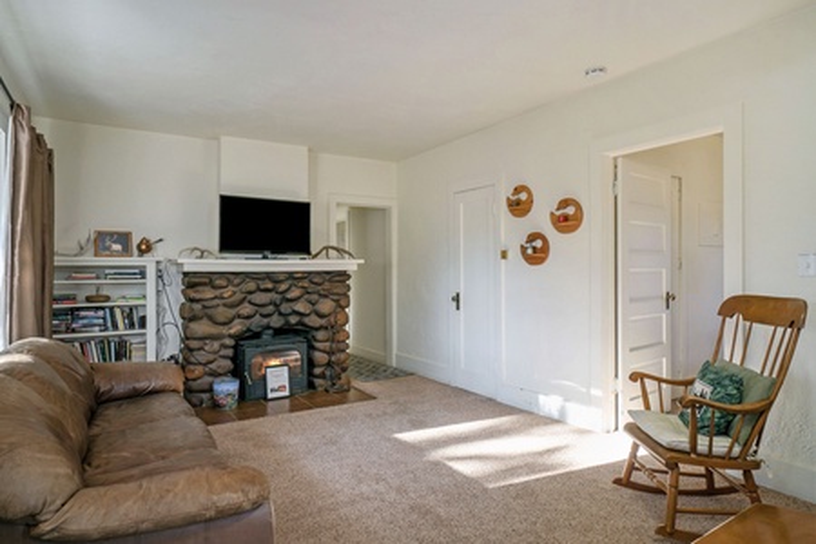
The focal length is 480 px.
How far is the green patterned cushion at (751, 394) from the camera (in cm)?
229.5
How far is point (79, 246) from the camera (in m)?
4.434
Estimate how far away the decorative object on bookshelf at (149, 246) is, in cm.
458.6
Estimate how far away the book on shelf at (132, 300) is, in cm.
439.8
